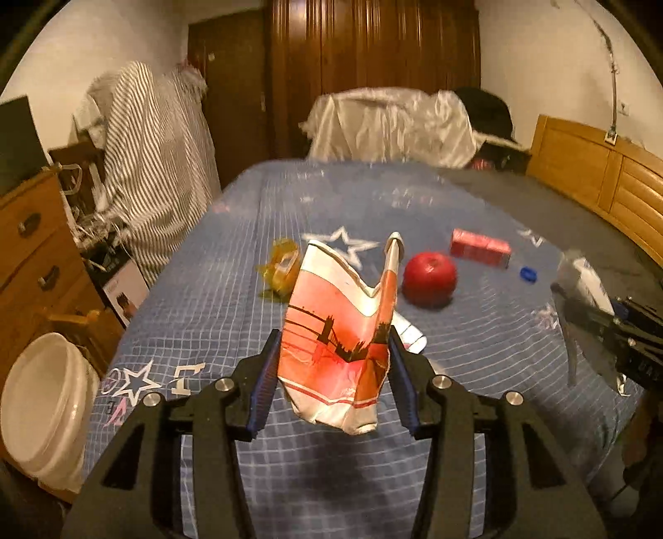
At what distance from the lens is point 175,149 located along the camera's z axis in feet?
3.65

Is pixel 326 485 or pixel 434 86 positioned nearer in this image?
pixel 326 485

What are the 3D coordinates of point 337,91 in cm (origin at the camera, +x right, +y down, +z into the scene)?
(3.1, -140.9, 158.9)

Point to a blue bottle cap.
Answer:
(528, 274)

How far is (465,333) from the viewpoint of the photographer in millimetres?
278

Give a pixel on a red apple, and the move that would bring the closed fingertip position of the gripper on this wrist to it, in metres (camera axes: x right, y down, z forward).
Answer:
(429, 279), offset (0.125, -0.030, 0.184)

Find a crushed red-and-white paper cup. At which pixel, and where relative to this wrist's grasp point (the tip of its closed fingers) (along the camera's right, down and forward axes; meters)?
[340,332], offset (0.003, -0.010, -0.022)

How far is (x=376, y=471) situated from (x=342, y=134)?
153.0 cm

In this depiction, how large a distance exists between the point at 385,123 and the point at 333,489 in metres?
1.64

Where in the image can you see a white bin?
[37, 411]

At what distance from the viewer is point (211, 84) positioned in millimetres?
1720

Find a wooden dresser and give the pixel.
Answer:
(29,257)

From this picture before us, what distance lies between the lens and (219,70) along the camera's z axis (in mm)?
1657

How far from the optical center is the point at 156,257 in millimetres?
928

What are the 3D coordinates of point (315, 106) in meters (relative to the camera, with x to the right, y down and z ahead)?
(-0.114, -1.073, 1.361)

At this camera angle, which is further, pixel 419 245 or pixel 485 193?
pixel 485 193

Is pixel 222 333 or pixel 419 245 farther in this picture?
pixel 419 245

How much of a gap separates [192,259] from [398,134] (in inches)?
55.98

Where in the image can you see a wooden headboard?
[601, 183]

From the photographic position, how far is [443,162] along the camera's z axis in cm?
138.1

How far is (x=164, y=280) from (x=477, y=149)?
66.38 inches

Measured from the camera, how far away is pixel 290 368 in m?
0.10

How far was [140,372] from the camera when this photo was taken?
20.6cm
